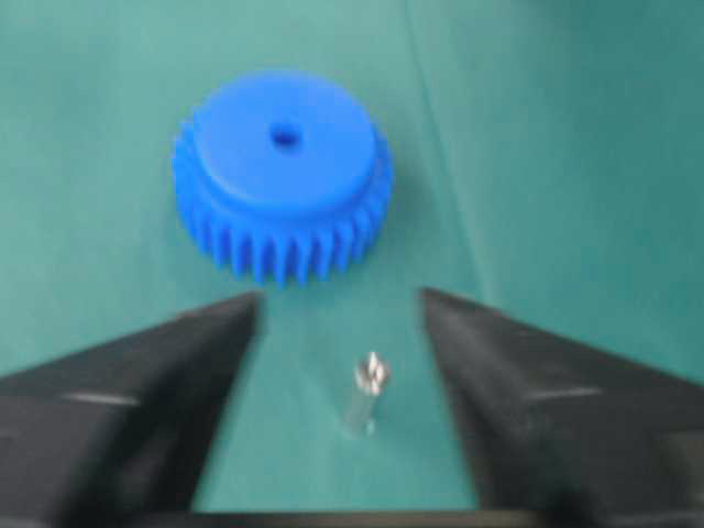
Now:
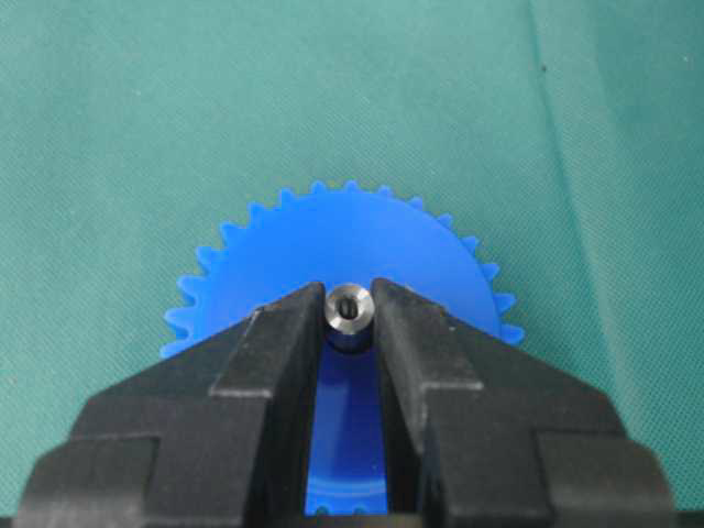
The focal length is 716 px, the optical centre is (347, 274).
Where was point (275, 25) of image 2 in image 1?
[254, 19]
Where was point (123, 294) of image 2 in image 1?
[157, 155]
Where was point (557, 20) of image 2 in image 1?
[430, 19]
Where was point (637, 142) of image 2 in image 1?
[479, 83]
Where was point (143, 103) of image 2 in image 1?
[171, 58]
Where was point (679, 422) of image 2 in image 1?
[502, 228]
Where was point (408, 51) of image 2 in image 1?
[337, 33]
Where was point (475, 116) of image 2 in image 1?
[378, 68]
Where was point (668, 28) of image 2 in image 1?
[500, 24]
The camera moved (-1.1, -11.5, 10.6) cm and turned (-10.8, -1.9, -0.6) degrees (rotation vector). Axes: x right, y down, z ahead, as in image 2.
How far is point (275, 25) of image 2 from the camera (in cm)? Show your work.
Match in image 1: (254, 19)
Lens distortion: small
With the camera's turn undone = (254, 19) rotated by (10.8, 1.9, 0.6) degrees = (274, -146)
Shift in y = -146 - 25 = -171 px
Pixels from centre = -146 - 274 = -420 px
Depth = (focal length · move down - pixels from centre · move ahead) / shift = (716 · (-11.5) - (-420) · 10.6) / (-171) = (-8234 - (-4452)) / (-171) = -3782 / (-171) = 22.1 cm
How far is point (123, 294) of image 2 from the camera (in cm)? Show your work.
Match in image 1: (157, 155)
Lens distortion: small
With the camera's turn undone = (157, 155) rotated by (10.8, 1.9, 0.6) degrees = (175, 10)
Shift in y = 10 - 294 = -284 px
Pixels from centre = 10 - 274 = -264 px
Depth = (focal length · move down - pixels from centre · move ahead) / shift = (716 · (-11.5) - (-264) · 10.6) / (-284) = (-8234 - (-2798.4)) / (-284) = -5435.6 / (-284) = 19.1 cm
